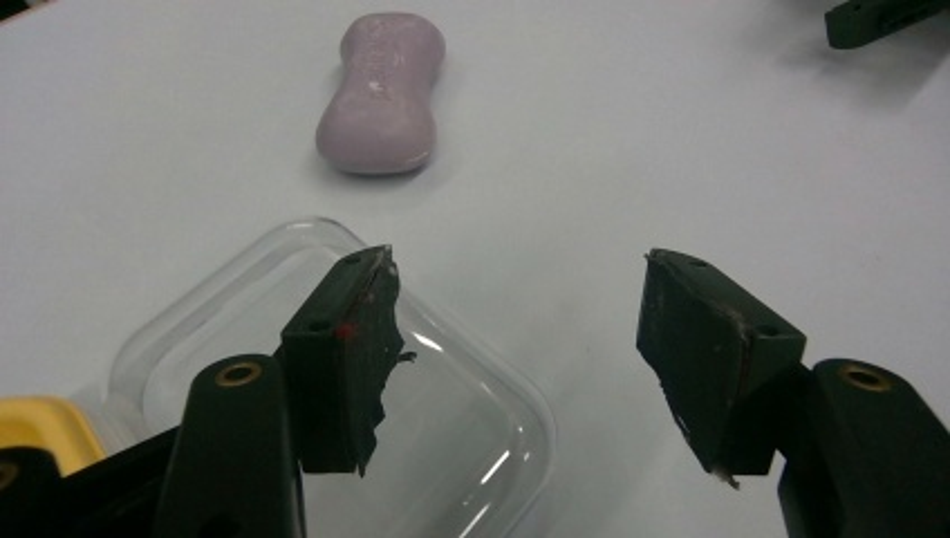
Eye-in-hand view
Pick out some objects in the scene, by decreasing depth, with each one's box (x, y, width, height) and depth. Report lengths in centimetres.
- pink soap bar: [316, 13, 130, 162]; 19.6 cm
- clear plastic container: [96, 220, 457, 318]; 15.7 cm
- yellow plastic object: [0, 397, 105, 78]; 13.1 cm

